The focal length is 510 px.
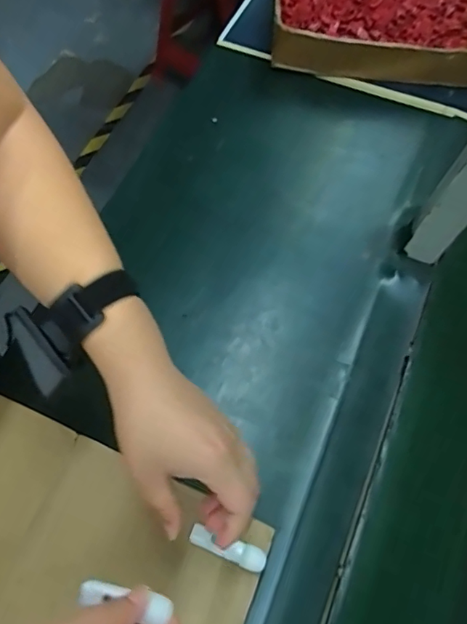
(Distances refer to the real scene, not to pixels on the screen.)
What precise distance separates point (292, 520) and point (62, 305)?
0.321 m

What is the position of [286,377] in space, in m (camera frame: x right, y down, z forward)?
(0.056, 0.071, 0.562)

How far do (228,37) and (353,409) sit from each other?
23.66 inches

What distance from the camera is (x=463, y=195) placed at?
52.3 centimetres

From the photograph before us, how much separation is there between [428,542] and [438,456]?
88mm

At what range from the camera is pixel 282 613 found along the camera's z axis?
0.484 metres

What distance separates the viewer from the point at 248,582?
16.93 inches

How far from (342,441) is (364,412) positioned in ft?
0.140

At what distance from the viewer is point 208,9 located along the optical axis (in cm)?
160.9

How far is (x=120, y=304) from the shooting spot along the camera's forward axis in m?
0.349

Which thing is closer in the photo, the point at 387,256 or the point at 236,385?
the point at 236,385

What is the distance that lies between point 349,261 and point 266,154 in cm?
20.8

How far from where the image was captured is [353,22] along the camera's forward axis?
761 mm

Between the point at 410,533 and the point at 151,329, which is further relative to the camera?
the point at 410,533

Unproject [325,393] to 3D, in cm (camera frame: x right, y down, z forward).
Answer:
(9.6, 8.6, 55.6)

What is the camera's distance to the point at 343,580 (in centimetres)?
49.3

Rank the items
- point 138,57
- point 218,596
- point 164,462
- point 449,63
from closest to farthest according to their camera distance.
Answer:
point 164,462, point 218,596, point 449,63, point 138,57

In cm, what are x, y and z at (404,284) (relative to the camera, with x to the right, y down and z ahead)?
(19.5, -3.1, 60.7)

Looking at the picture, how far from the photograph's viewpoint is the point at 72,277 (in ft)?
1.117

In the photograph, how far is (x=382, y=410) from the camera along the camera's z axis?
543 millimetres

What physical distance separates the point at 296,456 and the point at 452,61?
56.4 centimetres

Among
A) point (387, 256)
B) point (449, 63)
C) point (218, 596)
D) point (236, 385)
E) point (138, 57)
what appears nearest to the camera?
point (218, 596)

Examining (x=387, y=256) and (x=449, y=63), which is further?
(x=449, y=63)
